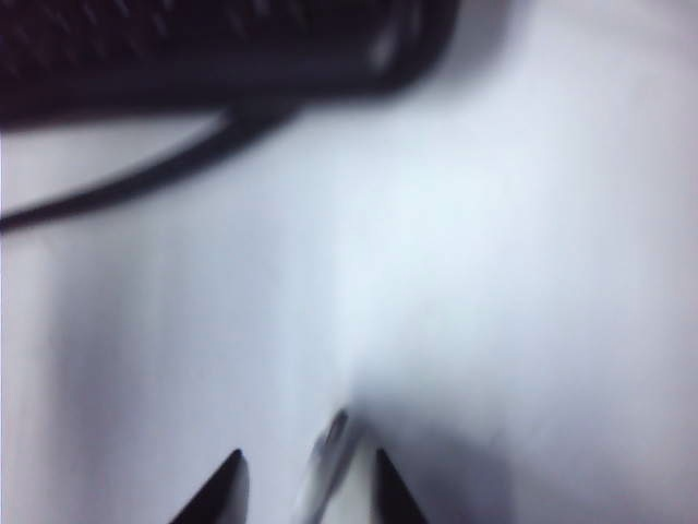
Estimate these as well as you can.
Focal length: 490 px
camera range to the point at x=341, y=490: 12.2 cm
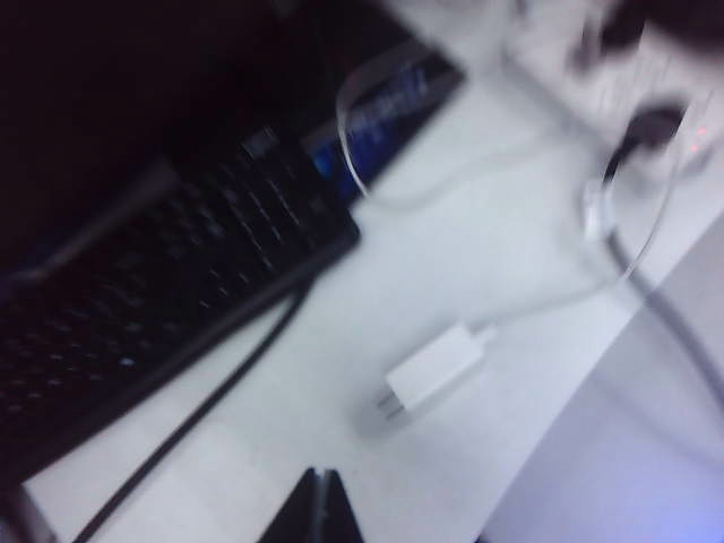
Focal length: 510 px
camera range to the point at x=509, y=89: 47.9 cm
